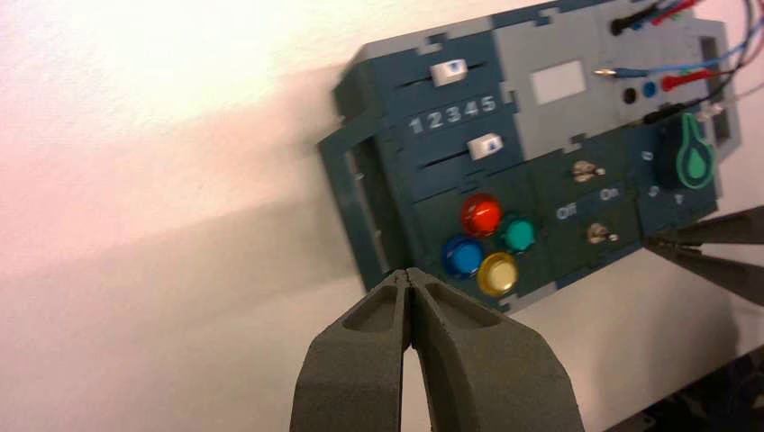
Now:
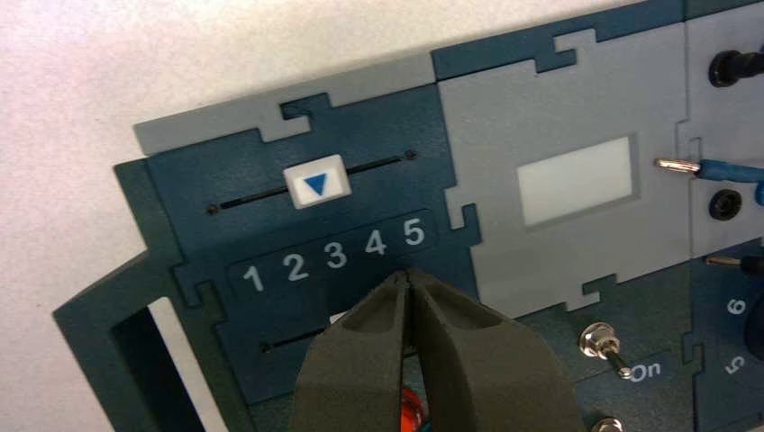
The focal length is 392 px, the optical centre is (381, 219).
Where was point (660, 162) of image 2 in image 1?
[596, 71]
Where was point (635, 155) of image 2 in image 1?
[583, 69]
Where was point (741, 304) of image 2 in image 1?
[650, 154]
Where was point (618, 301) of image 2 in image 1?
[589, 149]
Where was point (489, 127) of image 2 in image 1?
[517, 52]
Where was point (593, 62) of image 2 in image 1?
[559, 22]
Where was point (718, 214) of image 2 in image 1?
[627, 101]
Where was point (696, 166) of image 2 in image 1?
[613, 71]
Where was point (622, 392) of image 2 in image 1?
[599, 206]
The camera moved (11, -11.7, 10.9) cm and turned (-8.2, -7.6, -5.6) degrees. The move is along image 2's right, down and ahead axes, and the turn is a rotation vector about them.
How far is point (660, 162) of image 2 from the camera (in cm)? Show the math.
Match in image 1: (596, 71)
Lens distortion: small
With the camera's turn undone = (596, 71) rotated by (8.2, 7.6, 5.6) degrees = (707, 14)
Parallax in y = 14 - 162 = -148 px
Pixels from centre = 14 - 219 = -205 px
Depth = (focal length · move down - pixels from centre · move ahead) / parallax = (392 · (-11.7) - (-205) · 10.9) / (-148) = (-4586.4 - (-2234.5)) / (-148) = -2351.9 / (-148) = 15.9 cm
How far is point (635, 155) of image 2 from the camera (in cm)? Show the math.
Match in image 1: (583, 69)
Lens distortion: small
With the camera's turn undone = (583, 69) rotated by (8.2, 7.6, 5.6) degrees = (691, 10)
Parallax in y = 10 - 155 = -145 px
Pixels from centre = 10 - 219 = -209 px
Depth = (focal length · move down - pixels from centre · move ahead) / parallax = (392 · (-11.7) - (-209) · 10.9) / (-145) = (-4586.4 - (-2278.1)) / (-145) = -2308.3 / (-145) = 15.9 cm
